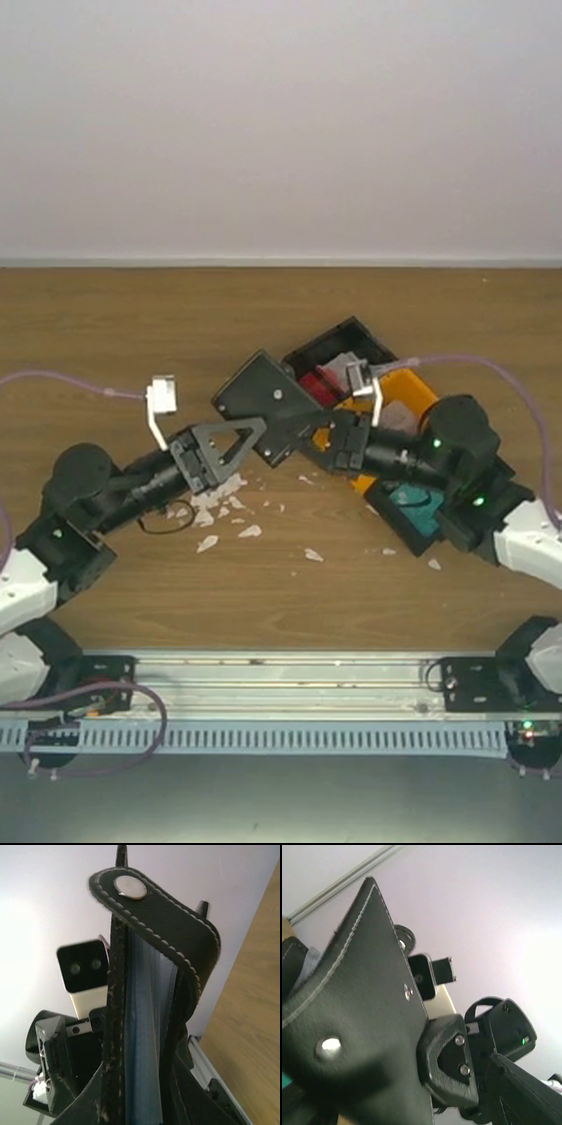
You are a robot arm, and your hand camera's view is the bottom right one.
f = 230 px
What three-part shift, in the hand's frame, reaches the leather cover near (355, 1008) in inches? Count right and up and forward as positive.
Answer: -0.7, 1.4, -0.4
